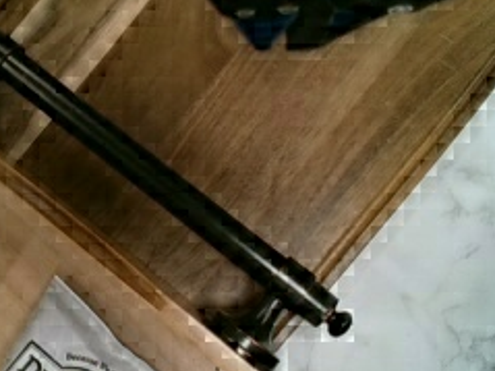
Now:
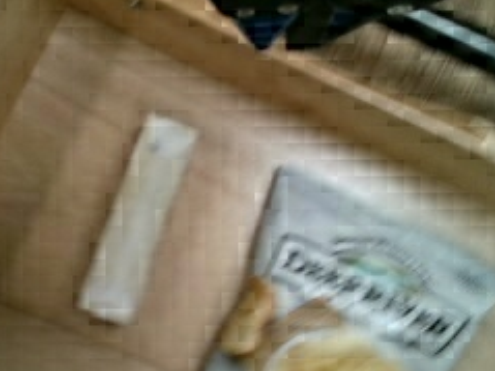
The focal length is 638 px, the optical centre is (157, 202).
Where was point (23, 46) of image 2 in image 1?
out of view
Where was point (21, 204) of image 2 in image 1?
out of view
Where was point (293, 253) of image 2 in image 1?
[30, 361]
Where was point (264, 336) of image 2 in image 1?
out of view
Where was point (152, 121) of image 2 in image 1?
out of view
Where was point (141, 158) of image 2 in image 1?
out of view
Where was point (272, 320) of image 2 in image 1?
out of view
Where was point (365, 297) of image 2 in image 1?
out of view
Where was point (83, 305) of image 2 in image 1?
out of view
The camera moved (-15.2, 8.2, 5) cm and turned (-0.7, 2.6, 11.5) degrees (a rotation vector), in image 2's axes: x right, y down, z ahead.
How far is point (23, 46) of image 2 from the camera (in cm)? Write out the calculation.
Match in image 1: out of view, so can't triangulate
Depth by eye ≈ 36.9 cm
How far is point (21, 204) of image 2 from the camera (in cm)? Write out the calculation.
Match in image 1: out of view, so can't triangulate
Depth by eye ≈ 39.2 cm
